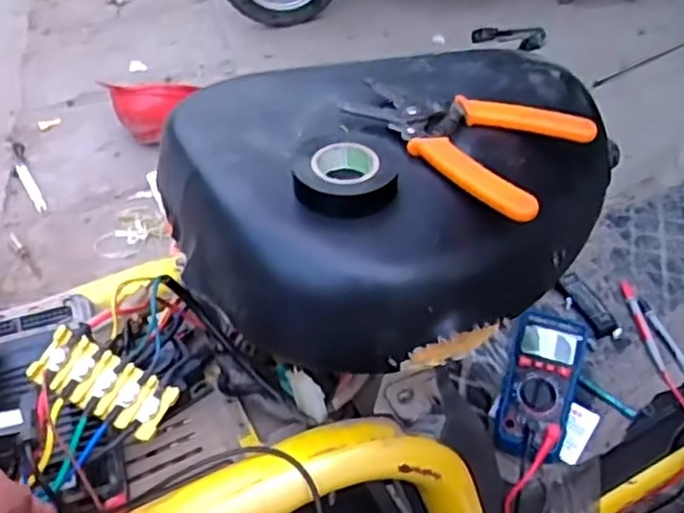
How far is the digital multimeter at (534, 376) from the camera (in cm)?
64.7
